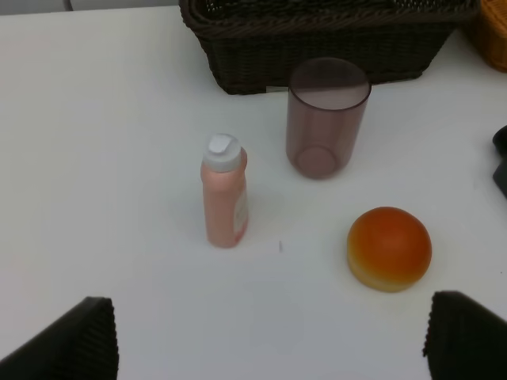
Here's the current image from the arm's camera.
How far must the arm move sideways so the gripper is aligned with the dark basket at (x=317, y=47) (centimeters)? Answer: Should be 5.9 cm right.
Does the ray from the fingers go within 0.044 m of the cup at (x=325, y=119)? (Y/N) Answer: N
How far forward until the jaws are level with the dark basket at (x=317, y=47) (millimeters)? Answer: 399 mm ahead.
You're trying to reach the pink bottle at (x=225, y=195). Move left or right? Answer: The pink bottle at (x=225, y=195)? left.
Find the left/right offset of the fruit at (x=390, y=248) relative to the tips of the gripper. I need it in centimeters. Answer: Something like 9.9 cm right.
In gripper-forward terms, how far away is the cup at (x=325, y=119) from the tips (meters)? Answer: I'd say 0.276 m.
